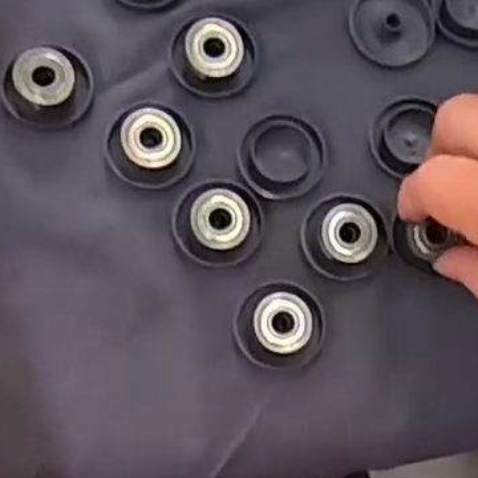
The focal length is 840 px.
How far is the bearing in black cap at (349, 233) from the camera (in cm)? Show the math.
Opposite edges: (344, 195), (344, 281)
Physical size ≈ 3.3 cm
Size in the image = 281 - 195 = 86 px
Distance = focal length · physical size / size in the image = 840 · 3.3 / 86 = 32.2 cm
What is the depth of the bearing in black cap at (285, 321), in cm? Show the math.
Opposite edges: (236, 325), (324, 325)
Physical size ≈ 3.3 cm
Size in the image = 324 - 236 = 88 px
Distance = focal length · physical size / size in the image = 840 · 3.3 / 88 = 31.5 cm
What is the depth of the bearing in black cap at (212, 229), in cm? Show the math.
Opposite edges: (173, 223), (261, 223)
Physical size ≈ 3.3 cm
Size in the image = 261 - 173 = 88 px
Distance = focal length · physical size / size in the image = 840 · 3.3 / 88 = 31.5 cm
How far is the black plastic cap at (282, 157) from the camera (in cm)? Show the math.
Opposite edges: (240, 157), (324, 157)
Physical size ≈ 3.3 cm
Size in the image = 324 - 240 = 84 px
Distance = focal length · physical size / size in the image = 840 · 3.3 / 84 = 33.0 cm
